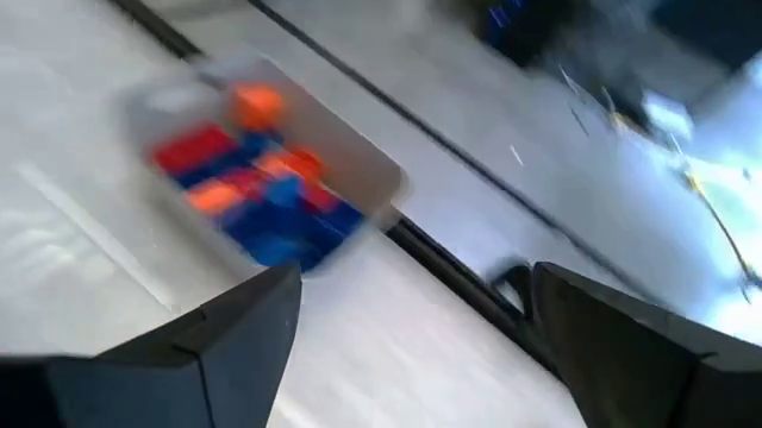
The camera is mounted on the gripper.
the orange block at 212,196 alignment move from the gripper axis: left by 0.144 m, down by 0.037 m
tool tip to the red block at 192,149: 0.295 m
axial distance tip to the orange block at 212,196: 0.193 m
